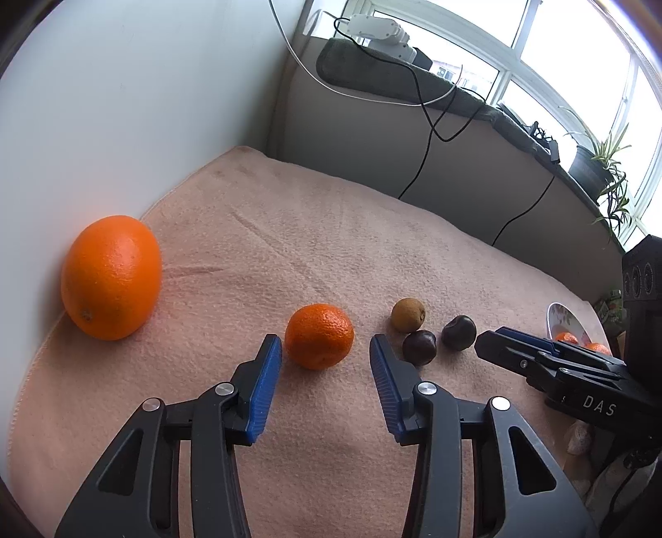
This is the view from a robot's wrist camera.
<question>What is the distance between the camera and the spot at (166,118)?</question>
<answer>143 millimeters</answer>
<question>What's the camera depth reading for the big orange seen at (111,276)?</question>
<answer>87 millimeters</answer>
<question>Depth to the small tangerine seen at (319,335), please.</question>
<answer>121 millimeters</answer>
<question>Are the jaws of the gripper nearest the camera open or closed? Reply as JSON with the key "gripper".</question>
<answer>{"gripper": "open"}</answer>
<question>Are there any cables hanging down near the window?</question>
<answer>Yes, there are.</answer>
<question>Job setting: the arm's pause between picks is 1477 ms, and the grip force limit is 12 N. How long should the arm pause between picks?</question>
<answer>1477 ms</answer>
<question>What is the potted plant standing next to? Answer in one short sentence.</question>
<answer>The potted plant is next to the window.</answer>
